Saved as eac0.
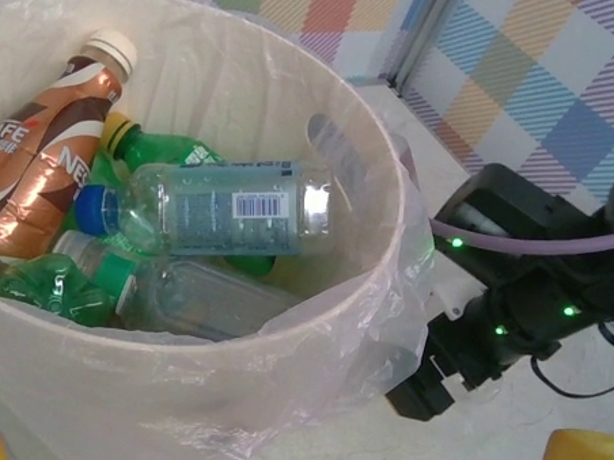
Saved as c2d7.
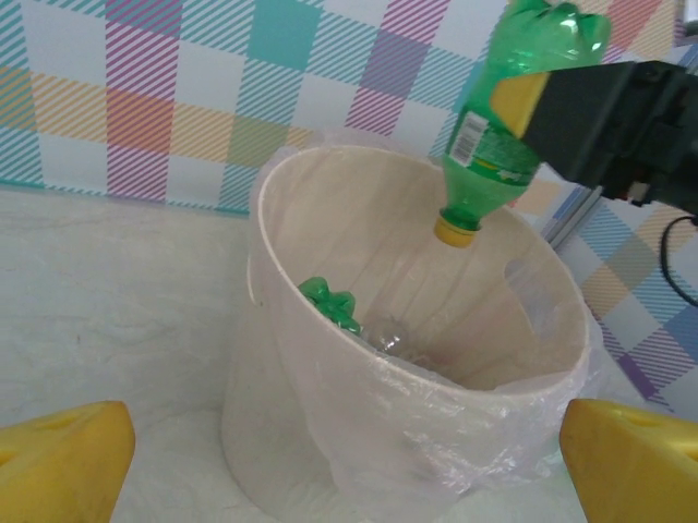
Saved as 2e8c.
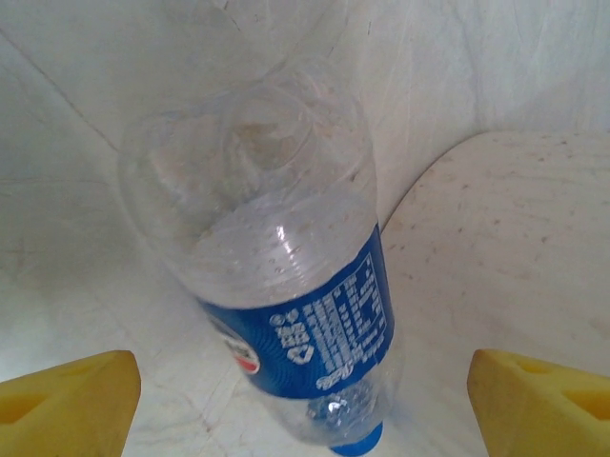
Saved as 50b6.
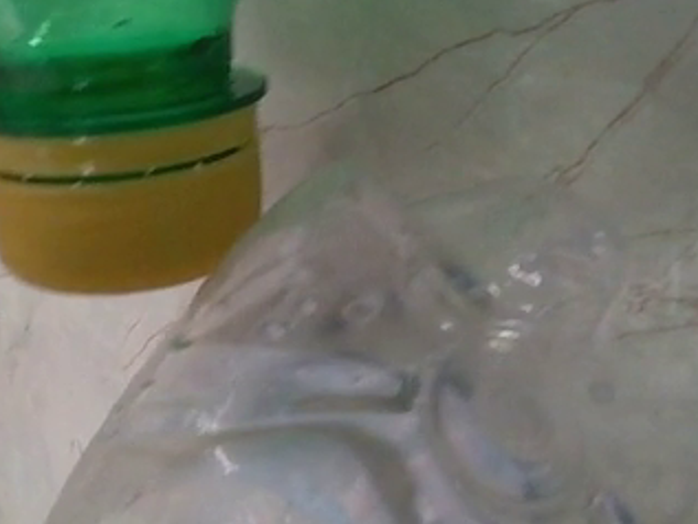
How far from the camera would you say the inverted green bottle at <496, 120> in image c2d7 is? 25.4 centimeters
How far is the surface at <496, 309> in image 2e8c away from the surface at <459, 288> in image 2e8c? 1.6 centimeters
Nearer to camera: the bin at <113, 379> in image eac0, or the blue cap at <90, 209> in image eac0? the bin
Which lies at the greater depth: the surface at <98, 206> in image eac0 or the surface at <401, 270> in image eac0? the surface at <98, 206> in image eac0
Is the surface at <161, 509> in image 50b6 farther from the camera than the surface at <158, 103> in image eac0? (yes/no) no
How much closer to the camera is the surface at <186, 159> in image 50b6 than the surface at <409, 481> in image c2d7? 13.9 centimeters
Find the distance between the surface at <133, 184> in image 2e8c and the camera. 11.2 centimeters
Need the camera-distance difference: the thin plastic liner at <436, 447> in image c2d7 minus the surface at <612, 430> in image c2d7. 14.1 centimeters
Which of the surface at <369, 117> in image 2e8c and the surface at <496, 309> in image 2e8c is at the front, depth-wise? the surface at <496, 309> in image 2e8c
